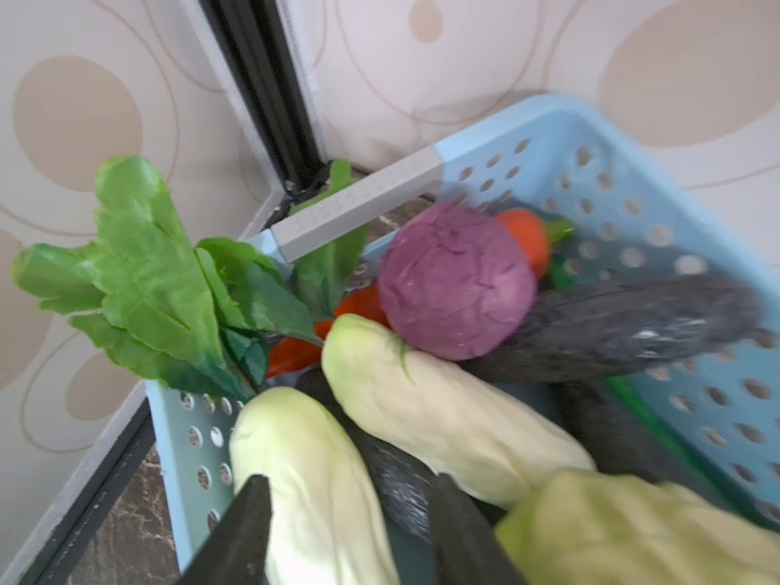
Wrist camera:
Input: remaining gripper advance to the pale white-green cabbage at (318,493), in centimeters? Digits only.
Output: 1.3
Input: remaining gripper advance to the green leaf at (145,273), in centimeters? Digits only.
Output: 4.6
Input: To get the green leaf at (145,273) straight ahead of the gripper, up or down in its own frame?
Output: up
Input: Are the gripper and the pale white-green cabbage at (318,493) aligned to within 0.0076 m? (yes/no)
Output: no
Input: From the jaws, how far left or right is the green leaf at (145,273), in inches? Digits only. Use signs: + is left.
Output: 2.6
